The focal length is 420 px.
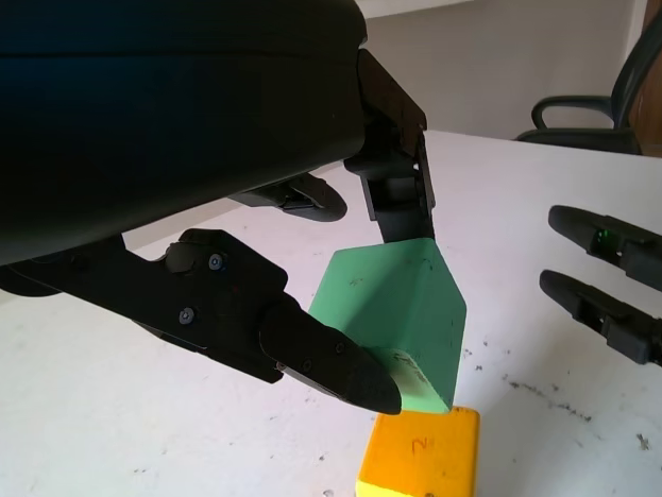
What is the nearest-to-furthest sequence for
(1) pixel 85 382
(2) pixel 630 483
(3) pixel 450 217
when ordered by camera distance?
1. (2) pixel 630 483
2. (1) pixel 85 382
3. (3) pixel 450 217

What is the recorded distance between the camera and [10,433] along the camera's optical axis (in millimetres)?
339

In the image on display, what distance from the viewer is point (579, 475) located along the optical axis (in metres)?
0.243

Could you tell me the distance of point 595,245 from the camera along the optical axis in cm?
24.9

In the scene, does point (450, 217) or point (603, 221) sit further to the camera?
point (450, 217)

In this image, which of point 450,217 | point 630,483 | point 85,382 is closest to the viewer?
point 630,483

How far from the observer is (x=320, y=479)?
0.261m

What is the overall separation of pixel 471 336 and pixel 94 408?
1.042 feet

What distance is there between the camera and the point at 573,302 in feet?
0.899

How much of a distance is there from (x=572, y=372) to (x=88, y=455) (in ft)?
1.175

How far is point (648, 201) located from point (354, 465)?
1.442 ft

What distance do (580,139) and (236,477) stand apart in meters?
0.835

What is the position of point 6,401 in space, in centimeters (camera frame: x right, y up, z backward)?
(-29.1, -13.8, -37.1)

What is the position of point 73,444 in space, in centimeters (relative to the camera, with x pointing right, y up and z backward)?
(-19.7, -15.0, -31.7)

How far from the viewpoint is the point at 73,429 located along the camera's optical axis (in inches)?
12.98

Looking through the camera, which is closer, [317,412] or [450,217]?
[317,412]

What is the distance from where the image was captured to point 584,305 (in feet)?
0.877

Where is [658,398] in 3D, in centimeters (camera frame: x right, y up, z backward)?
(21.3, -9.8, -27.2)

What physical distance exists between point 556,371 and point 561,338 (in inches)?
1.36

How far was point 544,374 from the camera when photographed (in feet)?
0.988

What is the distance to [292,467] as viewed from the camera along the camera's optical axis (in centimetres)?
27.0

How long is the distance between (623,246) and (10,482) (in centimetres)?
43.4

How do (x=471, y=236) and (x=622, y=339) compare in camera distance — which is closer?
(x=622, y=339)
